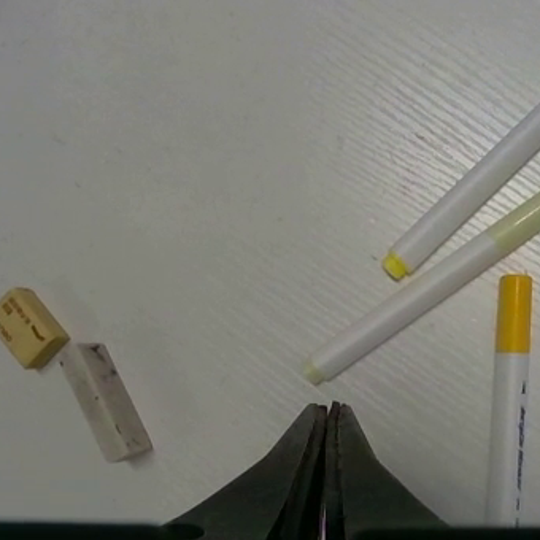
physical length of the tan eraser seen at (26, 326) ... 0.04 m
